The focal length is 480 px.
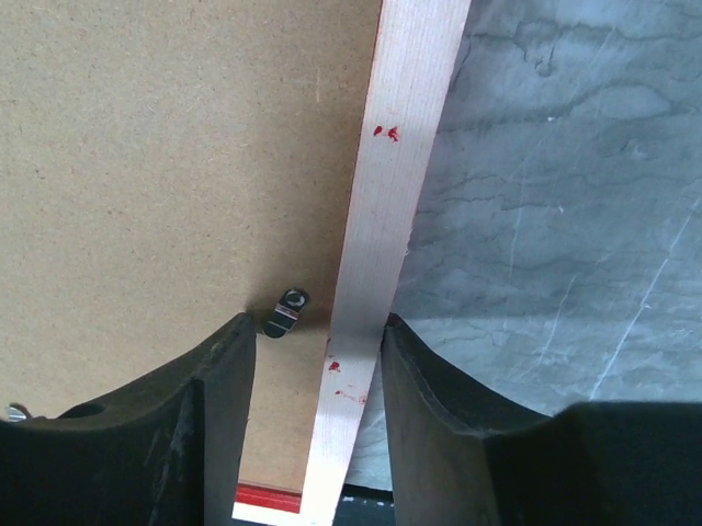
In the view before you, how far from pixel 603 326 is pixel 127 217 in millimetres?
151

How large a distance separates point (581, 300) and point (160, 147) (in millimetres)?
130

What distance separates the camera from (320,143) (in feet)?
0.394

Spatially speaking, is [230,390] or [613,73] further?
[613,73]

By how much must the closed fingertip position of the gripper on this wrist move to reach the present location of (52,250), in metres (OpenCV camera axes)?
(-0.087, -0.022, 0.003)

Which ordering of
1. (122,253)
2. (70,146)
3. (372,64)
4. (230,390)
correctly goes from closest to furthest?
(230,390) → (372,64) → (70,146) → (122,253)

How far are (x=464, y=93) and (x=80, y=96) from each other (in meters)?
0.095

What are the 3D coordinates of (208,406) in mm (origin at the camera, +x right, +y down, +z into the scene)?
(-23, 23, 74)

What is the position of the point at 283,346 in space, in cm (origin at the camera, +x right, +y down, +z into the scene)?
(-2.4, 3.0, 16.7)

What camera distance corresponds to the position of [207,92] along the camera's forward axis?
0.114m

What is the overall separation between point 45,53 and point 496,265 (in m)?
0.132

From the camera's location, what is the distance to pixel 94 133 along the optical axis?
0.123 metres

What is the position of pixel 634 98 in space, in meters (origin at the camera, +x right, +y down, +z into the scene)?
(0.065, -0.038, 0.111)

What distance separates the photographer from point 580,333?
15.5 cm

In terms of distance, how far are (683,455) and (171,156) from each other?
12.3 cm

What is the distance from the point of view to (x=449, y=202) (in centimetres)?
13.1

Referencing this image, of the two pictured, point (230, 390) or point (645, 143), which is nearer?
point (230, 390)

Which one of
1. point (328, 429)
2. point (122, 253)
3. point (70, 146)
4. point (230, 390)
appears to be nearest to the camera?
point (230, 390)

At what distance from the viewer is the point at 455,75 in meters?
0.111

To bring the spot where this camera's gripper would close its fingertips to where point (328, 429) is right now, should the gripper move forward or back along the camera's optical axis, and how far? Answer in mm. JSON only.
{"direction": "forward", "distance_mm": 23}

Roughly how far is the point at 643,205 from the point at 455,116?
0.184 ft

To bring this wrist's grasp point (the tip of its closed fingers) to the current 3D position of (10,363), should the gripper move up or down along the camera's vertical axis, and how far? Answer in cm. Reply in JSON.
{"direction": "down", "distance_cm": 2.4}

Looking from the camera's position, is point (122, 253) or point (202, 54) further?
point (122, 253)

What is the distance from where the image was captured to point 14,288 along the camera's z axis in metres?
0.165

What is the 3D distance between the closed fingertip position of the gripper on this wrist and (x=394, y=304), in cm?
2.6

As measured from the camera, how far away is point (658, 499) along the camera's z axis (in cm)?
3.0

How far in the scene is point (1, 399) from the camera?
0.687 ft
